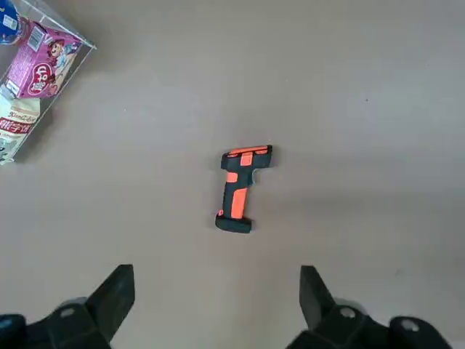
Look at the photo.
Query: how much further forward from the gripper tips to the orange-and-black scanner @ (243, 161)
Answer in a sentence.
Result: I'd say 0.421 m.
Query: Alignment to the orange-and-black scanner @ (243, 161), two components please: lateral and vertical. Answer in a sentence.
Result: 0.020 m to the right and 0.031 m up should do it.
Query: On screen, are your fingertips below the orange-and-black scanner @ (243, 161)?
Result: Yes.
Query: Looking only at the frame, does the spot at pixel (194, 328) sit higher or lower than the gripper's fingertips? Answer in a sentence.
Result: In the frame, the spot at pixel (194, 328) appears lower than the gripper's fingertips.
